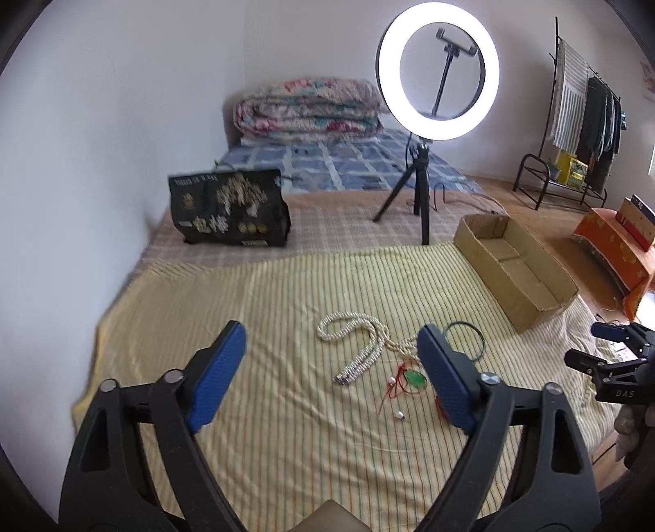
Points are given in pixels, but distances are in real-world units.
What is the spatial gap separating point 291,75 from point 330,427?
5.448 ft

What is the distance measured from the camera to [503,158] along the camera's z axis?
170.1cm

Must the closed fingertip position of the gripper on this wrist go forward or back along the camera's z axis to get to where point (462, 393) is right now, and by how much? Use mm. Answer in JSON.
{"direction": "back", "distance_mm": 66}

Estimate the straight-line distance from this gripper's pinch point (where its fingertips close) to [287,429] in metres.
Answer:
0.184

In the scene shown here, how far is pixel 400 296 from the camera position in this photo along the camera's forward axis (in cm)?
37.8

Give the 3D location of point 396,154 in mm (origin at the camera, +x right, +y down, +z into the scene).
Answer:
(300, -455, 1022)

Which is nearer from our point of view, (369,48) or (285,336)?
(285,336)

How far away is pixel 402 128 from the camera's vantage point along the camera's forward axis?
5.119ft

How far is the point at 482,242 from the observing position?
0.489 m

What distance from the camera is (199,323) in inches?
12.60

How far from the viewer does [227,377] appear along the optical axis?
0.087m

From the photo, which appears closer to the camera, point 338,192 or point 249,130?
point 338,192

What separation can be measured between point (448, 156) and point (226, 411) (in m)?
2.073

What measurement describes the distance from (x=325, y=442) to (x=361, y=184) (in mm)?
681

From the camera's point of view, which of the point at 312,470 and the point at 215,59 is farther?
the point at 215,59

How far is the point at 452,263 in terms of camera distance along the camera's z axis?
44.1cm

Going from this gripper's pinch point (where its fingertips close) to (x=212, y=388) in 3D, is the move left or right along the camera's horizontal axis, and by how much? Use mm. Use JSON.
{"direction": "left", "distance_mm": 40}

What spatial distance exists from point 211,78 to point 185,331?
0.946 meters

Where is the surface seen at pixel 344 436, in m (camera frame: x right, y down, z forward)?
(0.018, 0.192, 0.221)

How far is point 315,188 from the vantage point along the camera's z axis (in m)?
0.696

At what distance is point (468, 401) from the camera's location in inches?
2.38

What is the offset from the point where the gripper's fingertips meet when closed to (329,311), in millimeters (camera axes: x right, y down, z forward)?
(2, 42, 224)

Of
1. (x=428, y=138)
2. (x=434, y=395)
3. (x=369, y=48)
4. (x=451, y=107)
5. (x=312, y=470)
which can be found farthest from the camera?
(x=451, y=107)

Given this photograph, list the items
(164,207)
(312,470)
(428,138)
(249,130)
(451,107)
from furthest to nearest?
(451,107) > (249,130) > (164,207) > (428,138) > (312,470)

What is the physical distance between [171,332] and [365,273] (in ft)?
1.049

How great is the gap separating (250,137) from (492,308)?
1159mm

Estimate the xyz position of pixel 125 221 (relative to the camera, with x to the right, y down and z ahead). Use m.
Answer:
(-0.399, -0.071, 0.372)
